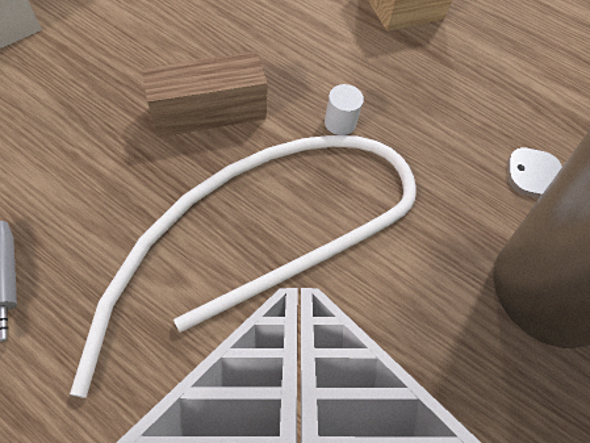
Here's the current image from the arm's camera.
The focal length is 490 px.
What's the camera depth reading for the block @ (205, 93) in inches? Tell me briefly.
8.6 inches, roughly.
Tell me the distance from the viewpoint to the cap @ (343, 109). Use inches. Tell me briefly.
Approximately 9.0 inches.
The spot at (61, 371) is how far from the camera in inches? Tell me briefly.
Around 7.3 inches.
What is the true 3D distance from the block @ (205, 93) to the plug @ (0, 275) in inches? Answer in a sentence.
It comes to 4.4 inches.
